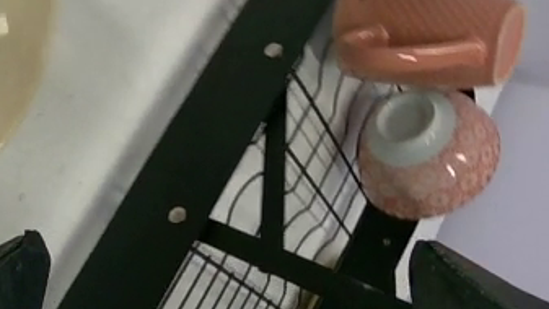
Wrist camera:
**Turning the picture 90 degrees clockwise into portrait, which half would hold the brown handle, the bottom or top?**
bottom

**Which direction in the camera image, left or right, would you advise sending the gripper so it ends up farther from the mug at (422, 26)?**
left

